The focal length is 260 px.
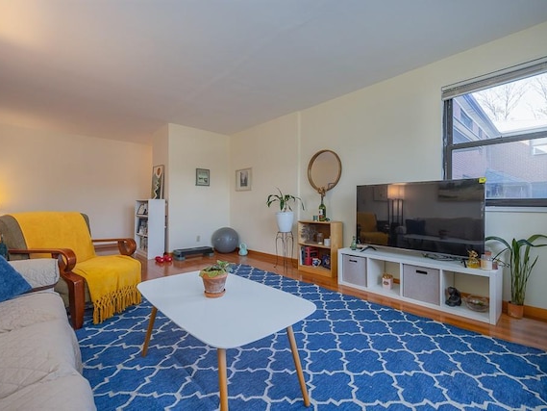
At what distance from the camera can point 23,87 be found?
3305 millimetres

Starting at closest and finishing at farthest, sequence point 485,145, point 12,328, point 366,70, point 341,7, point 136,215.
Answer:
point 12,328 → point 341,7 → point 485,145 → point 366,70 → point 136,215

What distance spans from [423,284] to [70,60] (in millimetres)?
4114

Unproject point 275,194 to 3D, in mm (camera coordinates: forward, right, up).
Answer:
(4508, 41, 183)

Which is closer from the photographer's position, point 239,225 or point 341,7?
point 341,7

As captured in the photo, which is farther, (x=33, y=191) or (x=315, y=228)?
(x=33, y=191)

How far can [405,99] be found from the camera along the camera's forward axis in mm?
2917

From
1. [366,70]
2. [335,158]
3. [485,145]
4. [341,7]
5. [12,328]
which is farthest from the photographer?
[335,158]

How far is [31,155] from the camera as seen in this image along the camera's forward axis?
5.08 m

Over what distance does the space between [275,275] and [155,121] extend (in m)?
3.44

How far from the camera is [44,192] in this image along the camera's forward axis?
17.1 feet

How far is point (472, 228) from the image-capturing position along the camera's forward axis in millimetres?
2250

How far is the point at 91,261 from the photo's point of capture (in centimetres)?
246

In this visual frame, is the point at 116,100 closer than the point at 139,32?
No

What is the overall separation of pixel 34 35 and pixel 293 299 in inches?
120

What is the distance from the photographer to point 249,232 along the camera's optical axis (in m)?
5.02

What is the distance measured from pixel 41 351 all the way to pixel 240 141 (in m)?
4.63

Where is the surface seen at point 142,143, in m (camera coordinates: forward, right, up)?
(6.30, -3.13, 1.48)

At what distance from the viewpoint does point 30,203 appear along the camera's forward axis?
5079 mm

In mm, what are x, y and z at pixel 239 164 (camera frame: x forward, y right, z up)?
(5273, -675, 839)

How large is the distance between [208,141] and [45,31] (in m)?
3.07

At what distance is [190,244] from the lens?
500cm

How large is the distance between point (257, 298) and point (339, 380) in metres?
0.63
